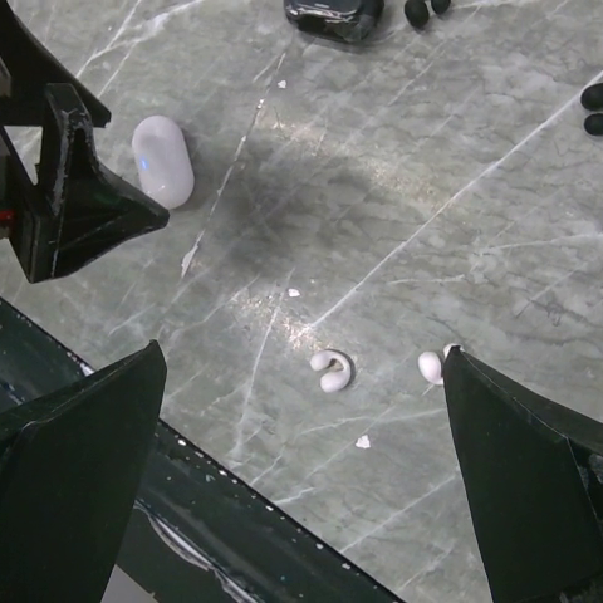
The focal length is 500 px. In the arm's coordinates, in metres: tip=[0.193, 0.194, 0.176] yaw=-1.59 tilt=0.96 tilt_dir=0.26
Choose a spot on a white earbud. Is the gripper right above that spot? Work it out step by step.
White earbud: at (337, 380)
Going straight down, the gripper lands at: (413, 335)
Offset right in the picture ≈ -0.045 m
Offset up in the picture ≈ -0.028 m
Picture right, in the arm's axes = (cos(yaw), sin(yaw)) = (cos(-1.59), sin(-1.59)) = (-0.019, -1.000)
Picture up, in the arm's axes = (-sin(yaw), cos(yaw)) = (1.000, -0.019)
Move = offset right * picture right + offset up * picture up = -0.045 * (-0.019, -1.000) + (-0.028) * (1.000, -0.019) = (-0.027, 0.046) m
New position = tip + move = (0.193, 0.194) + (-0.027, 0.046) = (0.166, 0.240) m
Distance to move = sqrt((-0.027)^2 + 0.046^2) = 0.053 m
Lined up (within 0.02 m)? 0.053 >= 0.02, so no
